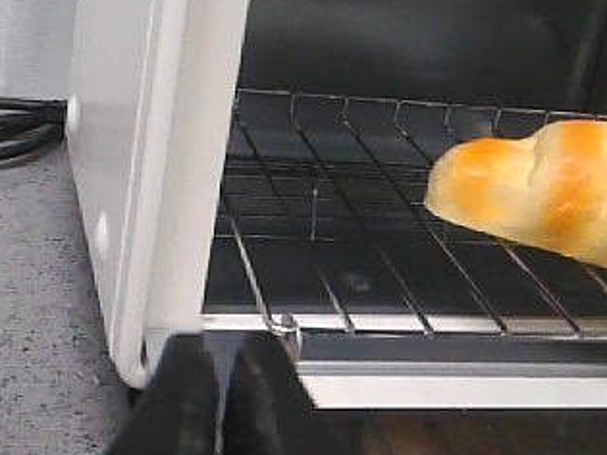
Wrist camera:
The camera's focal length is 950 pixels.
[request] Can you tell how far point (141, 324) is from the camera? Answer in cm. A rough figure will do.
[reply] 29
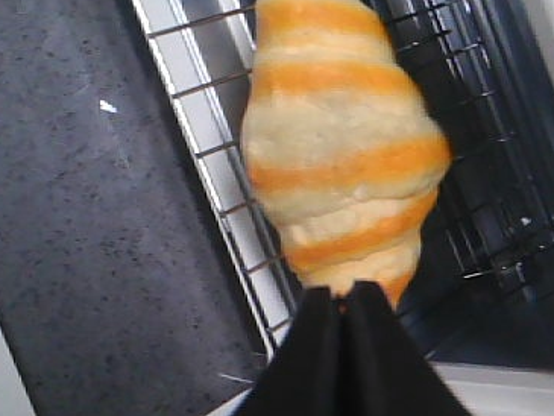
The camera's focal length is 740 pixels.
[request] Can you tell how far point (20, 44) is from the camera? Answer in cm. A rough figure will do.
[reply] 31
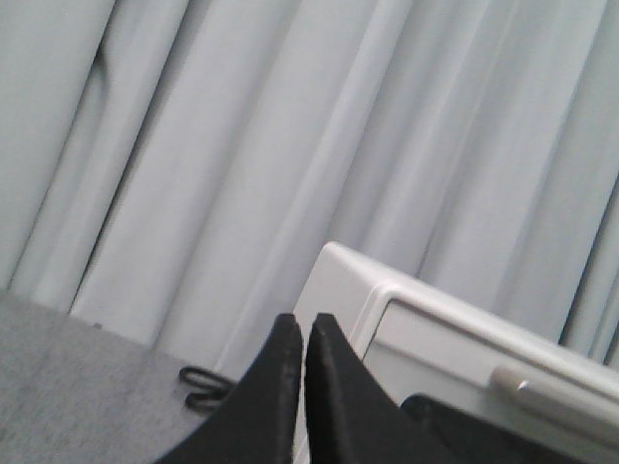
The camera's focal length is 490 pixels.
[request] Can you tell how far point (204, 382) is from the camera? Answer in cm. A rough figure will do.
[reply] 55
